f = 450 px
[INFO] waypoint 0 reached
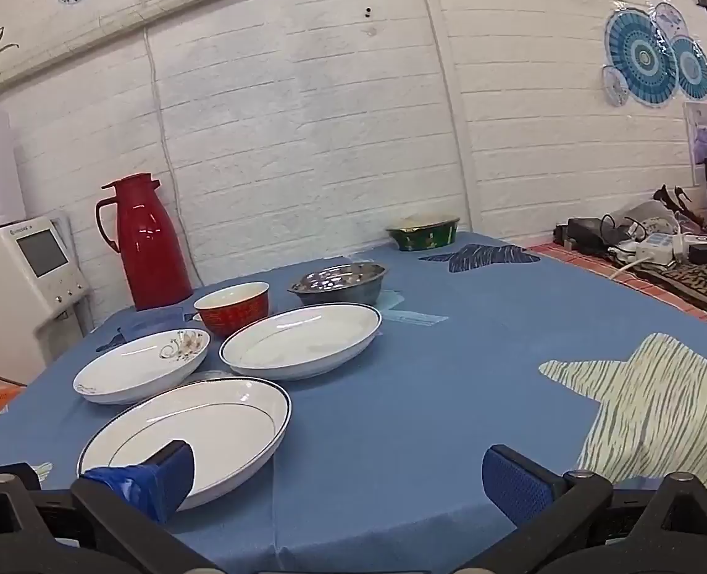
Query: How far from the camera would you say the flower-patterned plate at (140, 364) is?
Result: About 55.1 centimeters.
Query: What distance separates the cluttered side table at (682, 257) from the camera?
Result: About 83.7 centimeters.
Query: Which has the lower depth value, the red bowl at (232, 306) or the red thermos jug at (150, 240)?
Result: The red bowl.
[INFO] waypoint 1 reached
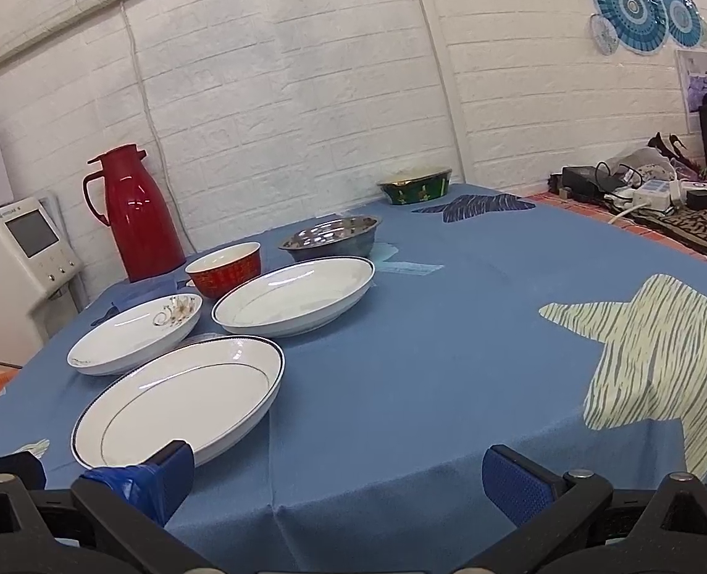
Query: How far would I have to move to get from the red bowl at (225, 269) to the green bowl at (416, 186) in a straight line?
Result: About 48.7 centimeters.
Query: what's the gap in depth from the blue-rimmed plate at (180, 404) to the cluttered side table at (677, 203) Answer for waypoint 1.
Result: About 46.3 centimeters.
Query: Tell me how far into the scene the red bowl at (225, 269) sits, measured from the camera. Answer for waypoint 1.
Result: About 56.5 centimeters.
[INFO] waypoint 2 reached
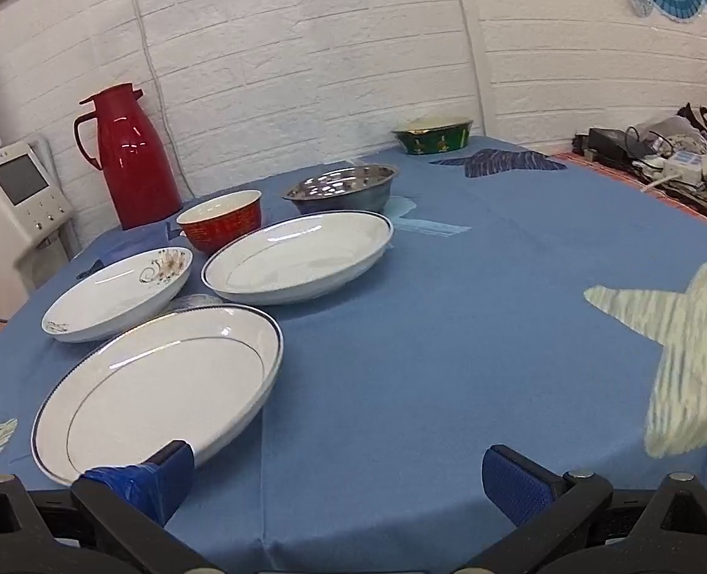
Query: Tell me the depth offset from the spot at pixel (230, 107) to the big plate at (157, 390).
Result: About -61.2 centimeters.
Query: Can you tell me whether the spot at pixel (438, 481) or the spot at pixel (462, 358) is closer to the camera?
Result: The spot at pixel (438, 481).
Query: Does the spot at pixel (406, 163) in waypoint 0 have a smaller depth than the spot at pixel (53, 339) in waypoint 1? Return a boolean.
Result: False
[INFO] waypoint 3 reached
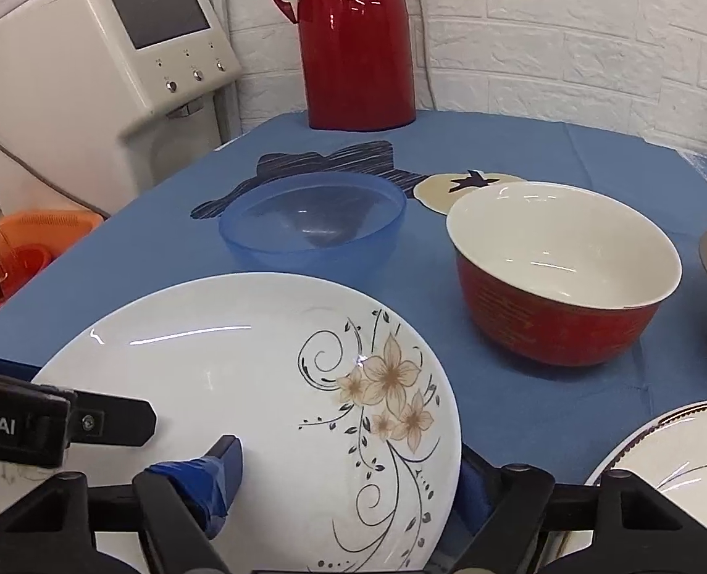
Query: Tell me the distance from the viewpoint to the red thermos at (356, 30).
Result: About 47.4 centimeters.
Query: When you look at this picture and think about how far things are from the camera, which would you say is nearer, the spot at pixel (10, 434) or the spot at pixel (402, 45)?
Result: The spot at pixel (10, 434).
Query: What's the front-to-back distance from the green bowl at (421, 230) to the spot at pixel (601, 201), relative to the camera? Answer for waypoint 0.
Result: About 21.2 centimeters.
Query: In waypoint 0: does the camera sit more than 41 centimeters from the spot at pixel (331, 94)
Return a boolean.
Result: True
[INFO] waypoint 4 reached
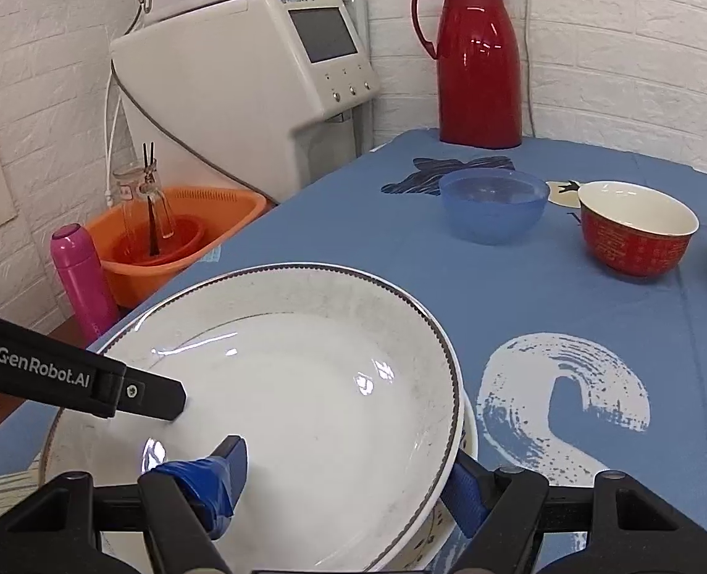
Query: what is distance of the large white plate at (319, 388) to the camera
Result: About 16.3 centimeters.
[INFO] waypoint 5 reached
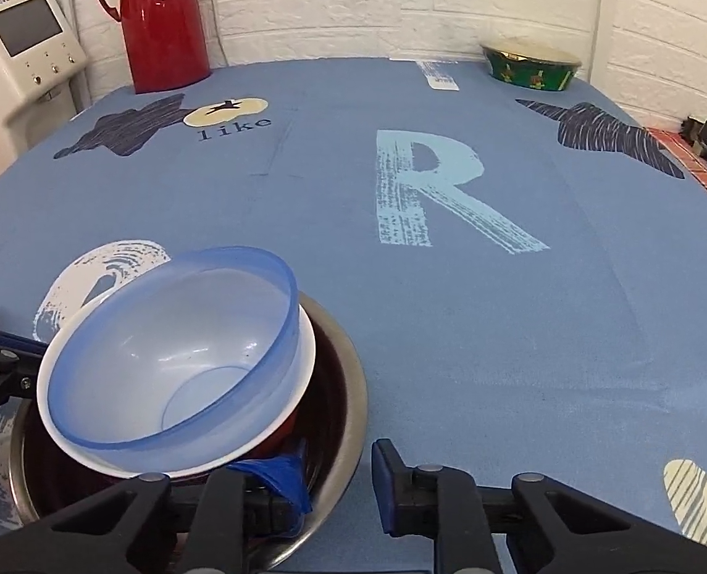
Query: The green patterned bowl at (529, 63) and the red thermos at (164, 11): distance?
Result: About 56.2 centimeters.
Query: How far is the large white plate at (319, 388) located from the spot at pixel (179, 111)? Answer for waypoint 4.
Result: About 75.3 centimeters.
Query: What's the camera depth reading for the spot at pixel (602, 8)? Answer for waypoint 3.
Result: About 44.1 centimeters.
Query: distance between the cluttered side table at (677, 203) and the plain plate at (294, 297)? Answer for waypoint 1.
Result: About 84.4 centimeters.
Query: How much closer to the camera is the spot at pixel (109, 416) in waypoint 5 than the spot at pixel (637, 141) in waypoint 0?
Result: 98.7 centimeters.
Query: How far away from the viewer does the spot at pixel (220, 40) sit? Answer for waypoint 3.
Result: About 58.9 centimeters.
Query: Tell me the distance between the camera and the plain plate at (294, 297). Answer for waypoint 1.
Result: About 51.9 centimeters.
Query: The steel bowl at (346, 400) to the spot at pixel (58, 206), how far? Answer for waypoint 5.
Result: About 39.3 centimeters.
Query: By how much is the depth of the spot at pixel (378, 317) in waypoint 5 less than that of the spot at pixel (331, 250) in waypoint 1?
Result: 32.7 centimeters.
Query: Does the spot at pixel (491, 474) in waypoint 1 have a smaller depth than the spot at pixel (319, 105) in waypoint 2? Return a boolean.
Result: True
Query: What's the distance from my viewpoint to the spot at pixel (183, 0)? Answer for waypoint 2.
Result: About 78.5 centimeters.
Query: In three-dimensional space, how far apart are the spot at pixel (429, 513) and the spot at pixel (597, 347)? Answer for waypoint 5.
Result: About 18.4 centimeters.
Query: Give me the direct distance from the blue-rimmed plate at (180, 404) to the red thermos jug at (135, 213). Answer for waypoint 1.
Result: About 67.9 centimeters.
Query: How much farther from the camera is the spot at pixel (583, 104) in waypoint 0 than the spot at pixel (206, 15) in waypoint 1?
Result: 19.3 centimeters.
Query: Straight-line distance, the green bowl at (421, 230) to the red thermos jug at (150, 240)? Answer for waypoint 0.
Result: About 57.0 centimeters.
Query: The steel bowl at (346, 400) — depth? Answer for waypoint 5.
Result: About 13.9 centimeters.
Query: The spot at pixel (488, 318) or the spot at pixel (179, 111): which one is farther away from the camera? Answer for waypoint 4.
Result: The spot at pixel (179, 111).
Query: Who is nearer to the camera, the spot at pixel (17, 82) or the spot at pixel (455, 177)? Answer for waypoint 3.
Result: The spot at pixel (455, 177).
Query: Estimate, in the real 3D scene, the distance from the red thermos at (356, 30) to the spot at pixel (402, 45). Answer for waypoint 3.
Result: About 6.0 centimeters.
